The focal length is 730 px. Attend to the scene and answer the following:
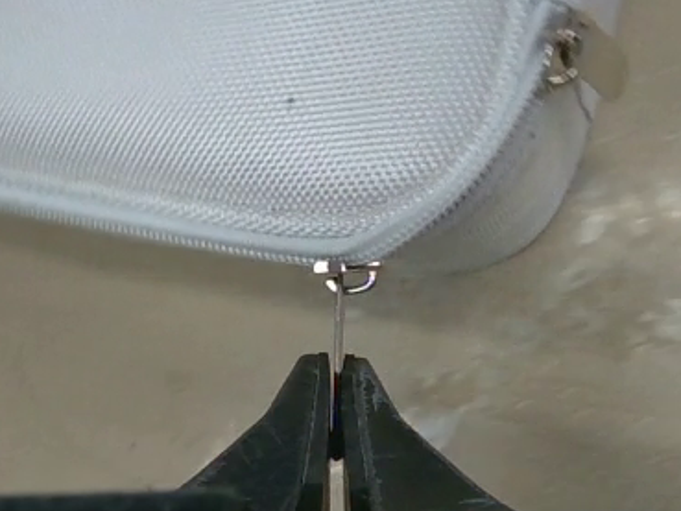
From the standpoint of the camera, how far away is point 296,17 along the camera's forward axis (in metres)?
0.136

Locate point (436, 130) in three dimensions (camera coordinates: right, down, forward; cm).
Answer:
(1.6, -2.1, 12.5)

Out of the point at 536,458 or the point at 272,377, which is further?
the point at 272,377

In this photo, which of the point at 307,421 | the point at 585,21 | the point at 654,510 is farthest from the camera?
the point at 585,21

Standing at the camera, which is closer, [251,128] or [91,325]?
[251,128]

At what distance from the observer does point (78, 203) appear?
0.514 ft

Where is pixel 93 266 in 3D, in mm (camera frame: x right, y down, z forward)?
(-90, 4, 263)

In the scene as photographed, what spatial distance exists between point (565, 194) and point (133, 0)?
0.127 m

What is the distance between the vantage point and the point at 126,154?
147 millimetres

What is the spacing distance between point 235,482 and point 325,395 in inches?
1.48

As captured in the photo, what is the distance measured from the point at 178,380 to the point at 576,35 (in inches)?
6.89

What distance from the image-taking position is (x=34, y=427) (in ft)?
0.874

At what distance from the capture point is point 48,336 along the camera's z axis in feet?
0.877

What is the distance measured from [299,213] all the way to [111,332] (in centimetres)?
15.0

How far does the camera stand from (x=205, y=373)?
0.245 meters

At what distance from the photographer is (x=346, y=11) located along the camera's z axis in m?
0.132

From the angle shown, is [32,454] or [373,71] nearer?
[373,71]

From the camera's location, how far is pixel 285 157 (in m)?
0.133

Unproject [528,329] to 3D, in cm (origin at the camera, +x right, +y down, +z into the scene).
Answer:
(5.5, 2.2, 21.1)

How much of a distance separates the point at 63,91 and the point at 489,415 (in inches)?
5.64

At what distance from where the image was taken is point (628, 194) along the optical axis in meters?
0.205

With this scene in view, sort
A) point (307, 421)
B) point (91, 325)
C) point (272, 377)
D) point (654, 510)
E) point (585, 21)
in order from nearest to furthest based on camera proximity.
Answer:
point (654, 510)
point (307, 421)
point (585, 21)
point (272, 377)
point (91, 325)

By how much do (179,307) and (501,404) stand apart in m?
0.113
